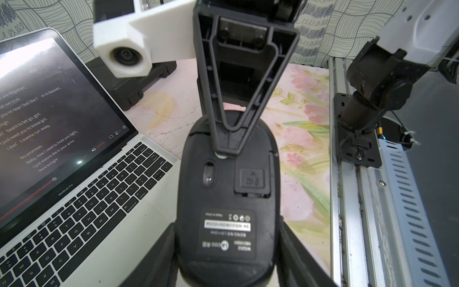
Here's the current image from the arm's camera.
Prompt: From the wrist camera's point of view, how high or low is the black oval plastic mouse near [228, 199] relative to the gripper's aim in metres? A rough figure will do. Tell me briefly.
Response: I'd say 0.03 m up.

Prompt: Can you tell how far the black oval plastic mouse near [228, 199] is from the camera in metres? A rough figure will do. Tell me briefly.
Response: It's about 0.08 m away.

